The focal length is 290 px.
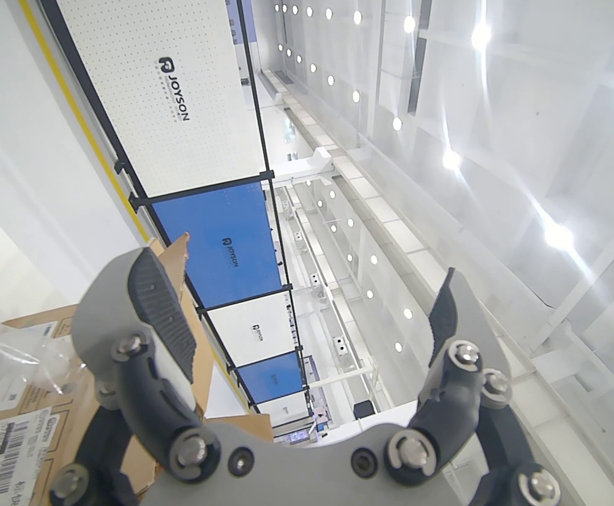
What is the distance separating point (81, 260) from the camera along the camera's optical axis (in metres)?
1.51

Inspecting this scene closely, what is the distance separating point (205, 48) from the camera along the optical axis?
6.158 feet

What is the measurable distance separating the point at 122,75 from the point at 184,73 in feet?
1.29

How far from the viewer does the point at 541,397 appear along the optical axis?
15.973 feet

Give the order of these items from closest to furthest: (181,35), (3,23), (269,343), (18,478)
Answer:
(18,478), (3,23), (181,35), (269,343)

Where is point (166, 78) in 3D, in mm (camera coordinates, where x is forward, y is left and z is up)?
(1922, 948, 1185)

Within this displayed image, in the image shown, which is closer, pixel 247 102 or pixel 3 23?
pixel 3 23

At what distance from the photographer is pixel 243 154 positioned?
2.41 m

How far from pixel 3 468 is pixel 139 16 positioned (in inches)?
91.52

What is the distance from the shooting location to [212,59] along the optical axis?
1922 mm

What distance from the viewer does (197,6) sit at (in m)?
1.73

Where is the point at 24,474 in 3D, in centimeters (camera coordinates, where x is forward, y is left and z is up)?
(17.1, 18.6, -14.5)

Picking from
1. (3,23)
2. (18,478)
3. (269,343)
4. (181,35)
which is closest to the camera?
(18,478)

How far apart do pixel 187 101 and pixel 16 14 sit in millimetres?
971

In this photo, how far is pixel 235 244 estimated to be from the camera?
2.98m

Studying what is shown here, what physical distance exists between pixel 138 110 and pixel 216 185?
78.0 cm

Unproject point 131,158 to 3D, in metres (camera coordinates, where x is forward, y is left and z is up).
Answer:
(2.198, 1.350, 0.734)

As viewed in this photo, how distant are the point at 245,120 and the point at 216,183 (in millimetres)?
582

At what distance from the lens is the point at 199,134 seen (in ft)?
7.27

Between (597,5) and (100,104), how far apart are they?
4.88 metres

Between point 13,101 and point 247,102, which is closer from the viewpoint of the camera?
point 13,101

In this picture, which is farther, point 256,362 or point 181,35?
point 256,362

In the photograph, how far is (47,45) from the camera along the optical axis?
158.5 centimetres
